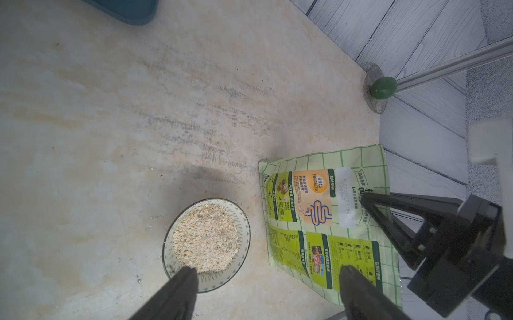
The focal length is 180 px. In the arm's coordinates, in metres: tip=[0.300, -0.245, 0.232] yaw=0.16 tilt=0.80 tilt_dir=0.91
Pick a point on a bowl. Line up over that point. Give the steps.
Bowl: pixel (211, 281)
Spot straight below the gripper: (182, 216)
Error right in the picture ≈ 0.035 m
Error up in the picture ≈ -0.088 m
Picture right, in the arm's axes = (cos(yaw), sin(yaw)) = (cos(0.16), sin(0.16)) = (0.987, 0.159)
Picture up, in the arm's axes = (-sin(yaw), cos(yaw)) = (-0.159, 0.987)
Move = error right × picture right + error up × picture up = 0.035 × (0.987, 0.159) + (-0.088) × (-0.159, 0.987) = (0.049, -0.081) m
Goal = tip + move = (0.300, -0.245) + (0.049, -0.081) = (0.349, -0.326) m
Length of the move = √(0.049² + (-0.081)²) = 0.095 m
Lined up already (within 0.02 m)? 0.095 ≥ 0.02, so no
